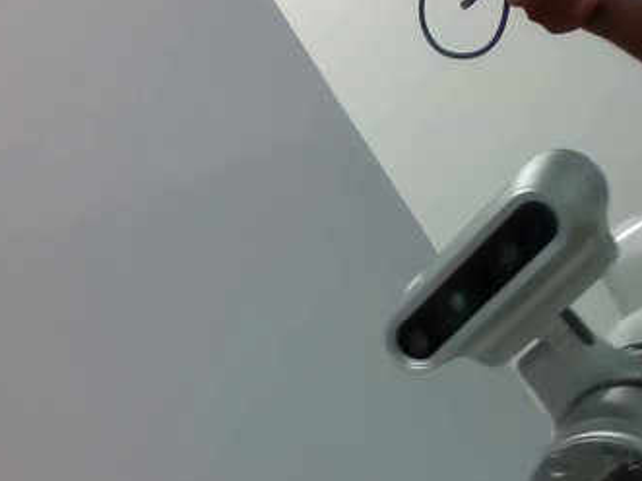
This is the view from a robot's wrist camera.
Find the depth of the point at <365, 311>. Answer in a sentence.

I'd say 0.882 m.

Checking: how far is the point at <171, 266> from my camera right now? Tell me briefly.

Roughly 0.874 m.

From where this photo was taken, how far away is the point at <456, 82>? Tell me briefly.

2.378 m, roughly.

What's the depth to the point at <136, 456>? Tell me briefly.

Looks like 0.829 m.

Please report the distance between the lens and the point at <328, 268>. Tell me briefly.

Close to 0.889 m.

